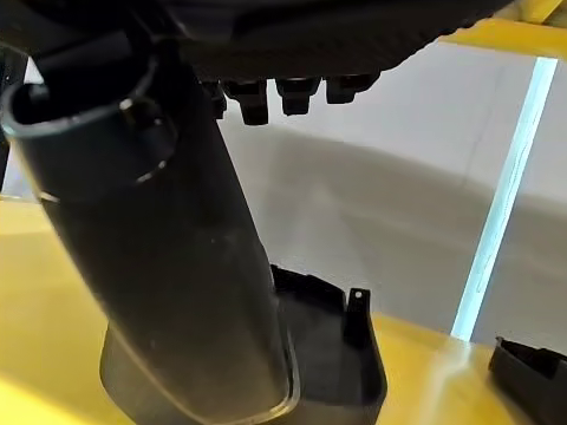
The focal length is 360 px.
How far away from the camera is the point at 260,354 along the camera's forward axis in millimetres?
76

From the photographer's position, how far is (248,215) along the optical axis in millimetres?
70

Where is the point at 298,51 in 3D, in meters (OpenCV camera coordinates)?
(0.002, -0.026, 0.058)

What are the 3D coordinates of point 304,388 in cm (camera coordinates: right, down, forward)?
(1.0, 9.1, 18.4)

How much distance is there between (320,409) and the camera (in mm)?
136

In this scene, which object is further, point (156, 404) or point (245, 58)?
point (156, 404)

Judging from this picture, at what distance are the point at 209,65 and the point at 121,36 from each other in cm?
1.6

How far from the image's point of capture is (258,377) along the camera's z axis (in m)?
0.079

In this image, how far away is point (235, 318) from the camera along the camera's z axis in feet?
0.224

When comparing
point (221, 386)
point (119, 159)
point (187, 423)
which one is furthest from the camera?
point (187, 423)

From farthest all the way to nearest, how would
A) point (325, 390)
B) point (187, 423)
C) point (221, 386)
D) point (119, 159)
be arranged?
point (325, 390), point (187, 423), point (221, 386), point (119, 159)

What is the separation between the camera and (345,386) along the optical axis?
193mm

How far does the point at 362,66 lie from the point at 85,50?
0.045 meters

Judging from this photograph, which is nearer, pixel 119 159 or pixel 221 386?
pixel 119 159

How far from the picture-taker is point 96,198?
5.0 cm

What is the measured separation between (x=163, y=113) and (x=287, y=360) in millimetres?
64

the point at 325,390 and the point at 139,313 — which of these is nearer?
the point at 139,313

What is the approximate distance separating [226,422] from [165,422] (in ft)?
0.198

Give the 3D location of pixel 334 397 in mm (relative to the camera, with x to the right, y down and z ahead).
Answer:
(26, 94, 183)

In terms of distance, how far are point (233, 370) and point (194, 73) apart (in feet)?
0.191

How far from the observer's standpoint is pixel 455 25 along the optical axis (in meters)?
0.054

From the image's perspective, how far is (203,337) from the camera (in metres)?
0.067

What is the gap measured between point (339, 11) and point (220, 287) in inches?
1.89
